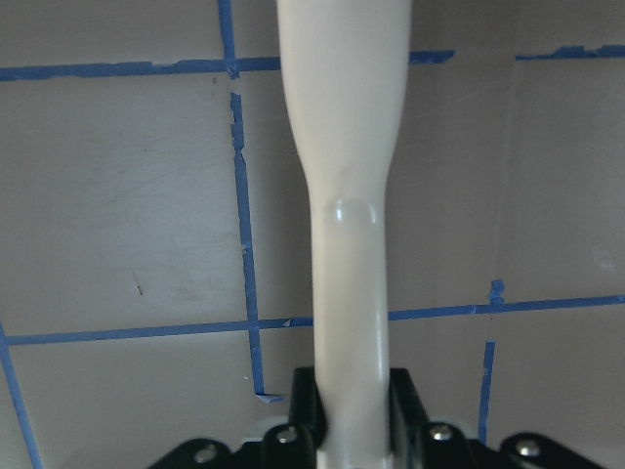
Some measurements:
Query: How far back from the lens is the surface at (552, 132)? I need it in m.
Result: 0.401 m
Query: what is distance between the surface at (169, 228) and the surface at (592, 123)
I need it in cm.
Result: 38.5 cm
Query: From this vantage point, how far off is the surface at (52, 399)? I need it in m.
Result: 0.452 m
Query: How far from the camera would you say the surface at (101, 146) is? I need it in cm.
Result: 37.9 cm
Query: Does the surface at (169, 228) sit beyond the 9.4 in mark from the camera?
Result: Yep
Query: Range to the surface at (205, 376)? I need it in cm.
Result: 45.6 cm
